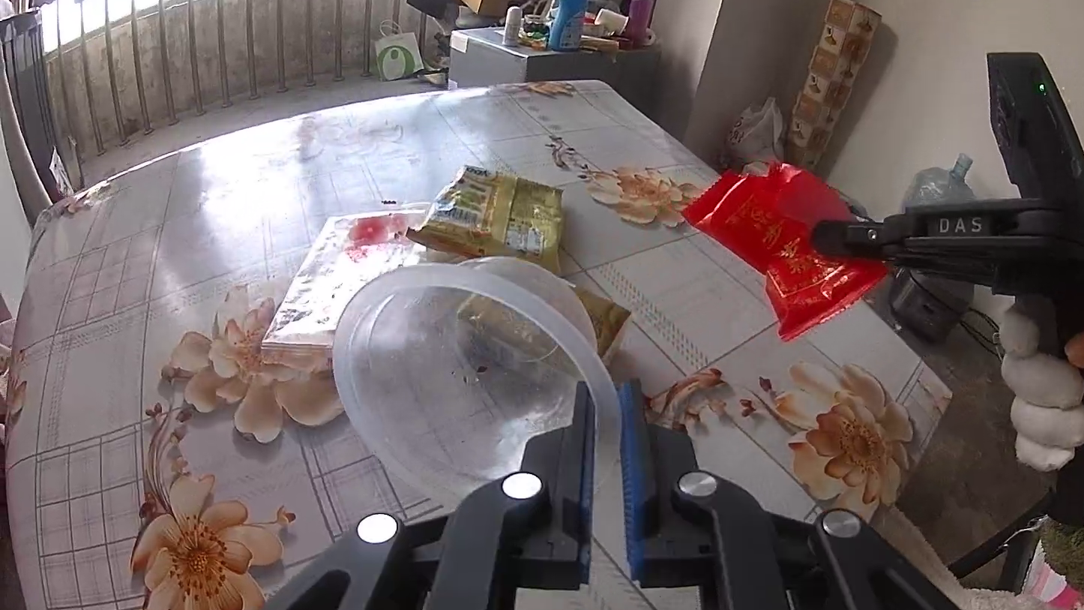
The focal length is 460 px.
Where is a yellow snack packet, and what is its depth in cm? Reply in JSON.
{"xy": [489, 212], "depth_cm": 28.8}
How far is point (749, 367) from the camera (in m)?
0.26
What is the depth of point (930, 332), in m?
1.07
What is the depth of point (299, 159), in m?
0.34
